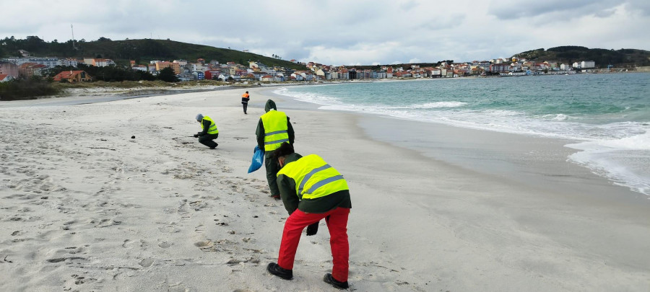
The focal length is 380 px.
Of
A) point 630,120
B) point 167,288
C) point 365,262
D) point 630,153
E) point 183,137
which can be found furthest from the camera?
point 630,120

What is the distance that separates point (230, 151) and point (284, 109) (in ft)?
50.2

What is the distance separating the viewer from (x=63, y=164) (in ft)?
20.9

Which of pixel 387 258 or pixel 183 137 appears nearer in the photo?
pixel 387 258

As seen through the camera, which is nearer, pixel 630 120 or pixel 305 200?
pixel 305 200

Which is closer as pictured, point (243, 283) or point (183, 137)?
point (243, 283)

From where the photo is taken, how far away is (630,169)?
25.6ft

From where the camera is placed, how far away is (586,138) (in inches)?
470

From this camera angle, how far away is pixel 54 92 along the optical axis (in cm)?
3884

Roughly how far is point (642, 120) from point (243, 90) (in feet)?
177

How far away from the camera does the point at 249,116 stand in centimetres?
1922

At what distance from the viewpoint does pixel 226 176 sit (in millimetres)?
6953

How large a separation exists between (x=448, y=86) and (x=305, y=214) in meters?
77.9

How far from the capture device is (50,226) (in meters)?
3.73

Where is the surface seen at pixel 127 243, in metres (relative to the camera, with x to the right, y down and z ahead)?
(-1.83, 0.90, 3.55)

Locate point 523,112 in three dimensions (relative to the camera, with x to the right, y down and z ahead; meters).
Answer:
(11.26, -1.93, 21.75)

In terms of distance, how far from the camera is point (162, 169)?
6.82m

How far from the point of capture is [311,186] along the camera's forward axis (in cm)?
303

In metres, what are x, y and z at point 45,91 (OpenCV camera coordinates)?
(-27.53, -5.34, 37.75)

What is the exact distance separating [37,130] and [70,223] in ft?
27.7

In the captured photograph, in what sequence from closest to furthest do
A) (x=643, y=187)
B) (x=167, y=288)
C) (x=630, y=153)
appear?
(x=167, y=288), (x=643, y=187), (x=630, y=153)

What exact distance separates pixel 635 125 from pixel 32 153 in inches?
754

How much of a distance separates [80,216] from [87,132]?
8088 millimetres
